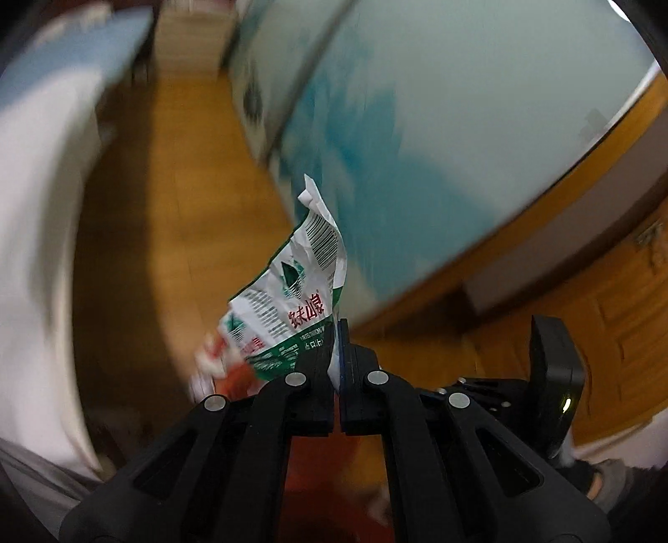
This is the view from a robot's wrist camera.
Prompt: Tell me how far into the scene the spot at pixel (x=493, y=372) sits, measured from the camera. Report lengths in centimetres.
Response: 111.4

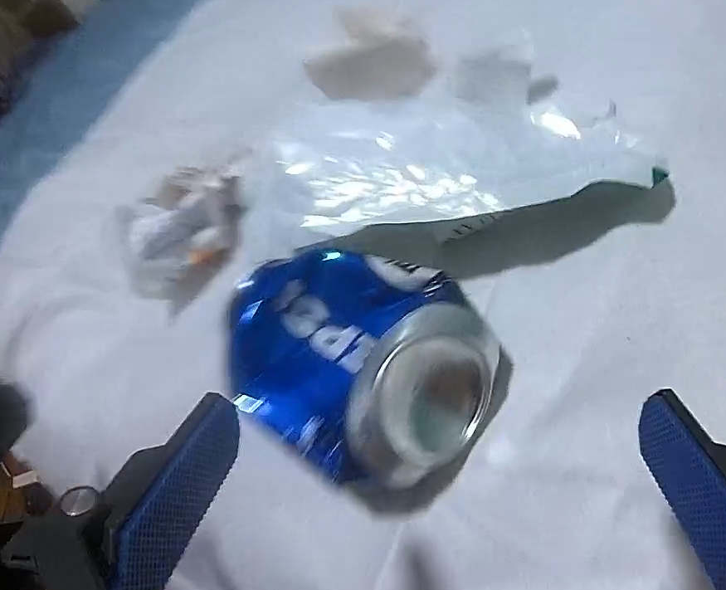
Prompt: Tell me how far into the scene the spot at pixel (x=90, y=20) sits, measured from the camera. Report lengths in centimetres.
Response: 131.4

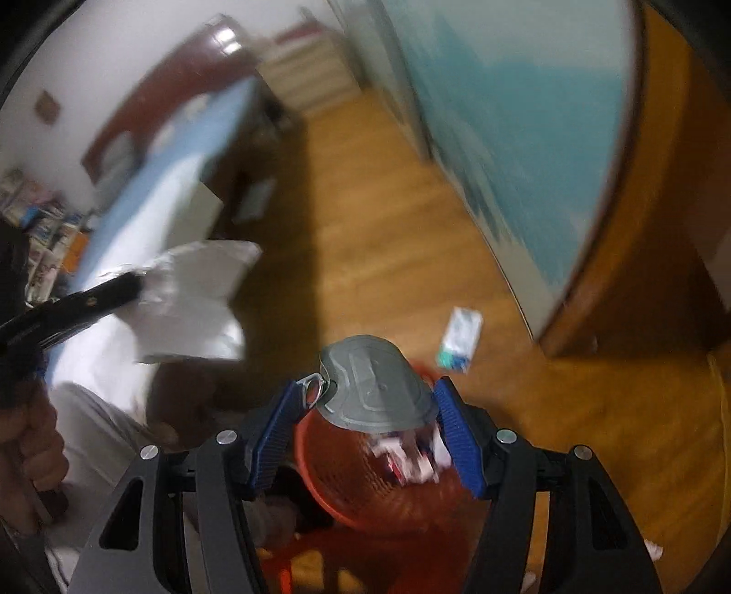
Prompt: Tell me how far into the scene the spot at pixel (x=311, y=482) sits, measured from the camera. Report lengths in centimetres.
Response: 42.9

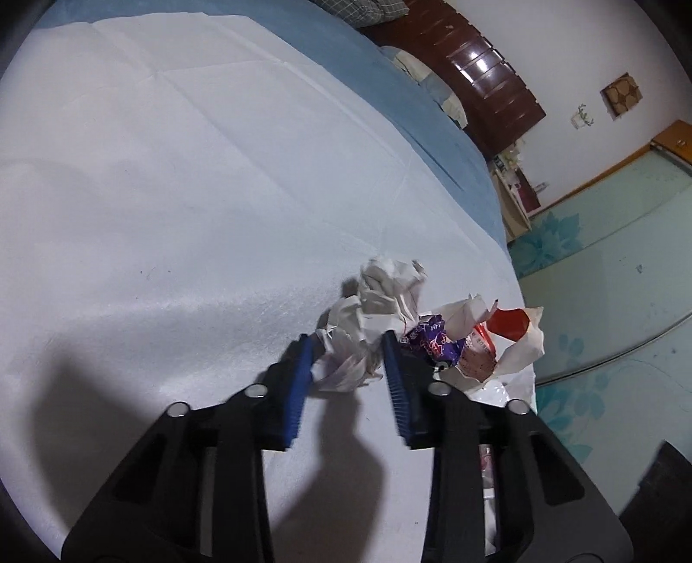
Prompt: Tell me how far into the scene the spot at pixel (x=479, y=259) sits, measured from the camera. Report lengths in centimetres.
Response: 40.6

